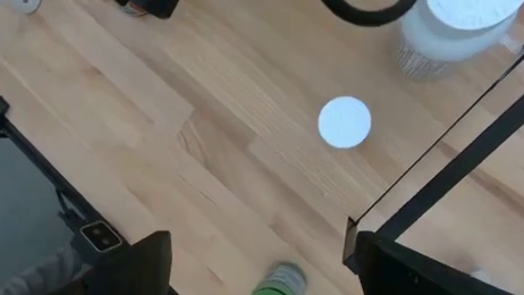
Q: Before grasping the large white cap at 345,118, does the gripper need to go left? Reply YES or NO.
A: NO
Q: How far should the end effector advance along its axis to be level with the large white cap at 345,118? No need to be exact. Spell it out.
A: nineteen centimetres
